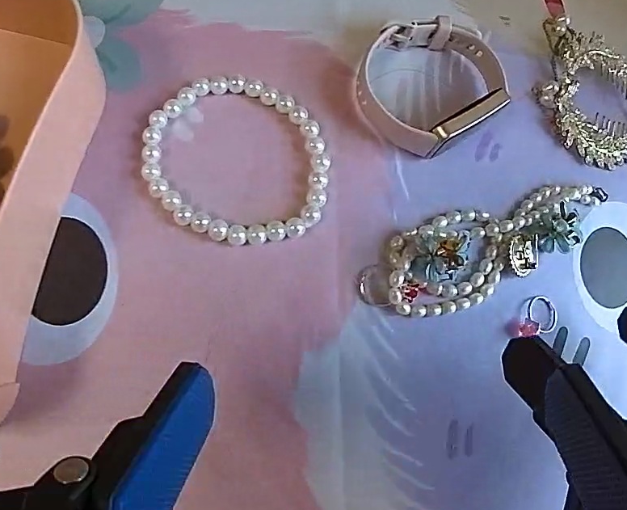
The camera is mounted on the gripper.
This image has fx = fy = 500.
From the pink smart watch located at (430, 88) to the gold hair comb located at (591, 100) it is 97 mm.
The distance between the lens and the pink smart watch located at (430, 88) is 212 mm.
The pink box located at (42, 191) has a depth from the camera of 157 mm.
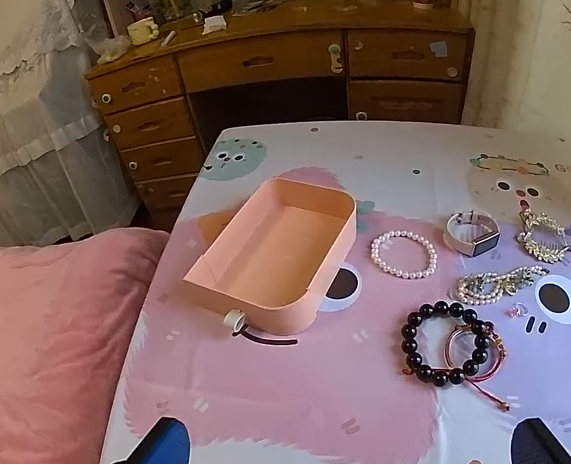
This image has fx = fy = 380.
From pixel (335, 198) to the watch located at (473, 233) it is 173 mm.
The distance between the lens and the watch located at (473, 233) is 429 mm.
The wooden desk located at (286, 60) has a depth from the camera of 1033 mm.
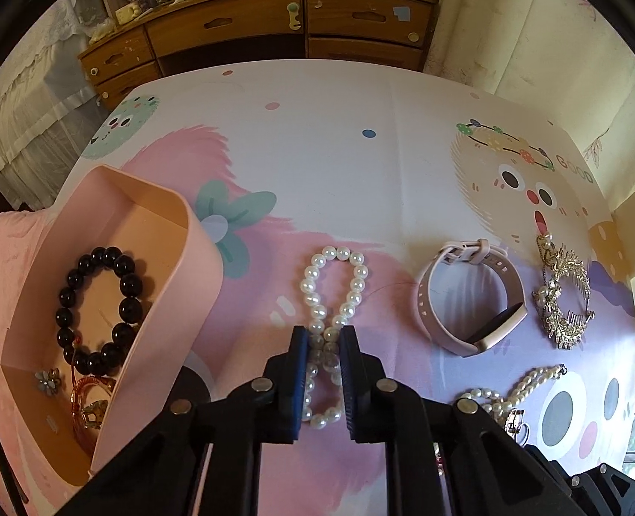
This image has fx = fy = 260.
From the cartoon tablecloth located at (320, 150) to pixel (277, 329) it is 127 mm.
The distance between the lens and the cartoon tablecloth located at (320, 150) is 180 mm.
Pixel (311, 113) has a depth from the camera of 200 mm.
